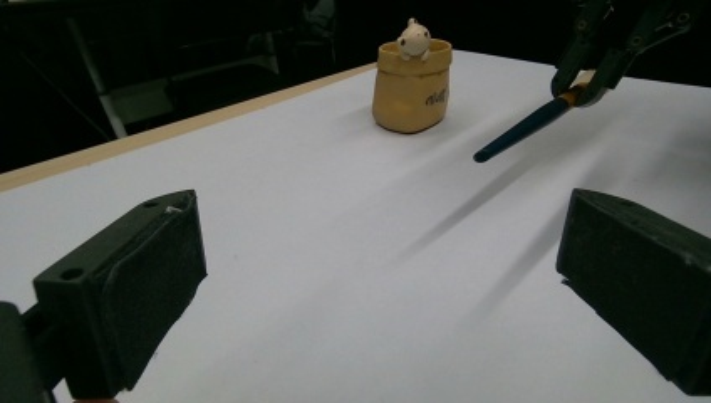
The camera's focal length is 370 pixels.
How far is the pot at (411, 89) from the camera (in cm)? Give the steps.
Real size: about 7.5 cm
Opposite edges: (375, 74), (449, 81)
Size in pixels = sqrt((449 - 375)^2 + (81 - 74)^2) = 74 px
Depth = focal length * real size / size in pixels = 370 * 7.5 / 74 = 37.5 cm
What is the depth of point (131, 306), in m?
0.065
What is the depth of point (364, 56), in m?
1.654
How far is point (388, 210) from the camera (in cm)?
27.4
